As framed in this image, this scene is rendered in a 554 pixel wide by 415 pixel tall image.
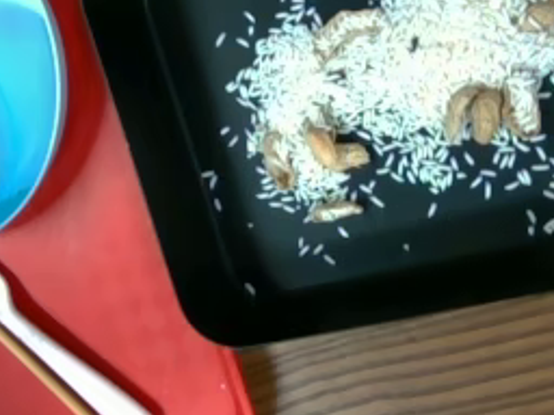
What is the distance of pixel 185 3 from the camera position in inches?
12.63

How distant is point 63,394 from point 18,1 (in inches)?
8.36

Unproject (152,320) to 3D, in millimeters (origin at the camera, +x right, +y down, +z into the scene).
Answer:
(-64, 58, 368)

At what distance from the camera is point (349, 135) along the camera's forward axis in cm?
31.3

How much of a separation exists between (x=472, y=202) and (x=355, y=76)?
0.074m

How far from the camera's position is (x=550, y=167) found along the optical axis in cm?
29.2

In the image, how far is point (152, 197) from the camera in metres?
0.313

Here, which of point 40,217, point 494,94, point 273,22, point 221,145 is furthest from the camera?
point 40,217

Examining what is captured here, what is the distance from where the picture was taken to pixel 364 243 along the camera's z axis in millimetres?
324

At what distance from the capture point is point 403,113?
0.993 feet

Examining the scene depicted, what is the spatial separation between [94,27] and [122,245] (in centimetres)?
11.7

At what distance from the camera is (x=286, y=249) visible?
33.6 cm

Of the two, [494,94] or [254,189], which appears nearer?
[494,94]

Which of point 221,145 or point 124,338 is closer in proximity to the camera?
point 221,145

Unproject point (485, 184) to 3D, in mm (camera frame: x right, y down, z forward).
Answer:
(89, -10, 302)

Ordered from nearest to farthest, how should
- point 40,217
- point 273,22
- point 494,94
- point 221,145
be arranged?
point 494,94 → point 273,22 → point 221,145 → point 40,217

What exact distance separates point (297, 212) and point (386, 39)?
89mm

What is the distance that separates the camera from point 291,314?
1.073 ft

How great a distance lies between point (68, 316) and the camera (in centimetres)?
38.3

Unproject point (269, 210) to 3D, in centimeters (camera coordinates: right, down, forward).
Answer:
(-0.4, 0.1, 33.3)

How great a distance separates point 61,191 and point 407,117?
0.599 ft

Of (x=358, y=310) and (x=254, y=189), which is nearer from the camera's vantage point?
(x=358, y=310)

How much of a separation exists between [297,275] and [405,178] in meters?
0.071
